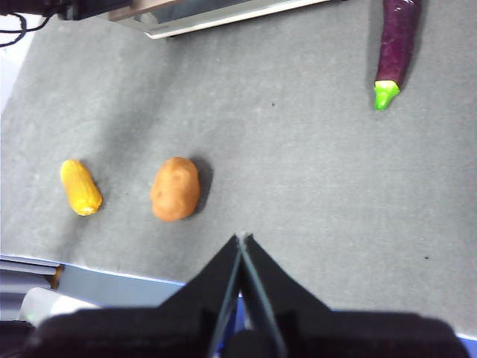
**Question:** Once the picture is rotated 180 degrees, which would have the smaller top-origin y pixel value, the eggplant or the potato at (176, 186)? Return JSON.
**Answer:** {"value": "the potato"}

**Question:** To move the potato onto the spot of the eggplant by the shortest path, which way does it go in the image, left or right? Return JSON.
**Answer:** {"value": "right"}

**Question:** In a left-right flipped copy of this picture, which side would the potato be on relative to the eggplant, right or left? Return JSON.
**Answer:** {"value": "right"}

